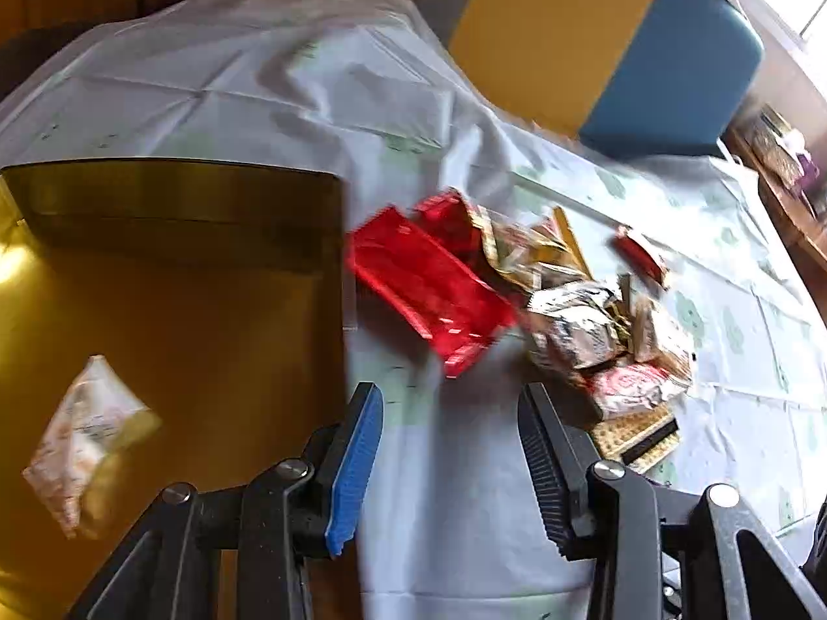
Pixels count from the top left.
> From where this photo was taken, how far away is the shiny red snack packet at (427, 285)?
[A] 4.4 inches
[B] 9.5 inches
B
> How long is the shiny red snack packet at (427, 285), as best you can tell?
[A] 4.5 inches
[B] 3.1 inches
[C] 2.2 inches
A
